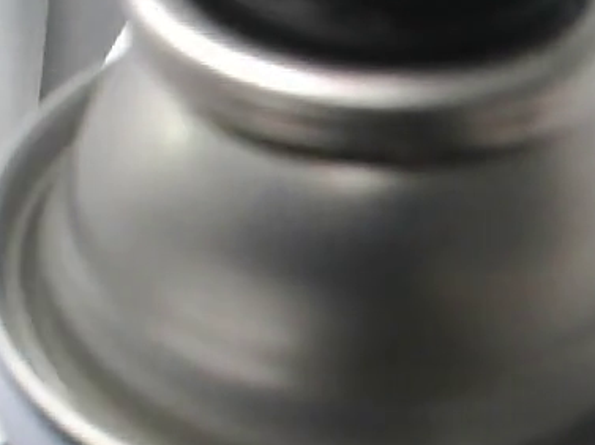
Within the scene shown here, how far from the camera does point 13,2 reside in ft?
2.080

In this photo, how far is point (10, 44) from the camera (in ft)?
2.129

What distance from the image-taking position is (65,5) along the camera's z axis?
2.152 feet

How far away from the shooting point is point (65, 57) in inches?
26.60

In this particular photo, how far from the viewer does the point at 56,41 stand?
0.665 m
